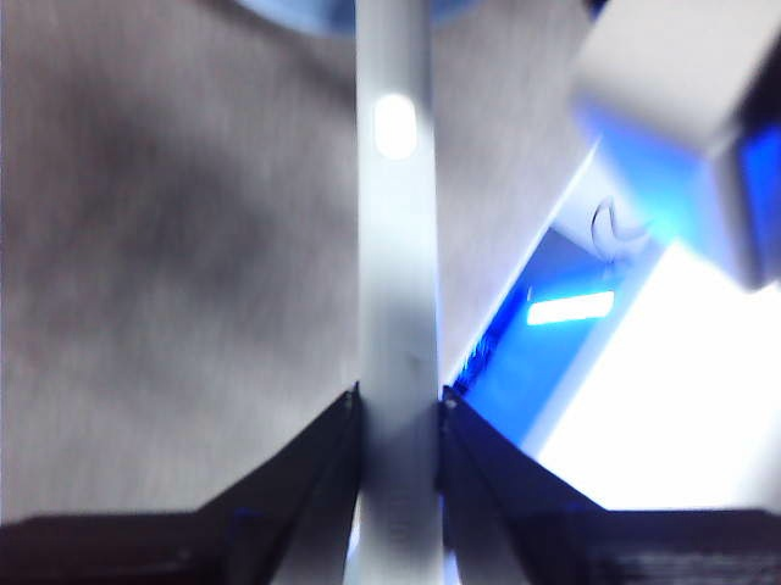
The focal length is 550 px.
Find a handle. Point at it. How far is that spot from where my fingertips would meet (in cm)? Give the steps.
Where the fingertips would meet: pixel (404, 426), depth ≈ 12.3 cm
Handle: pixel (397, 282), depth ≈ 11.4 cm
Forward = object depth - fingertip depth = 11.4 - 12.3 = -0.9 cm
Right of the fingertips ≈ -0.2 cm
Down from the fingertips ≈ -3.2 cm
Straight-line distance = sqrt(forward^2 + right^2 + down^2) = sqrt((-0.9)^2 + (-0.2)^2 + (-3.2)^2) = 3.3 cm
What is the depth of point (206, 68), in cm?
22.8
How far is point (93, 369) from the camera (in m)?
0.22
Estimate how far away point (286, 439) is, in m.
0.23
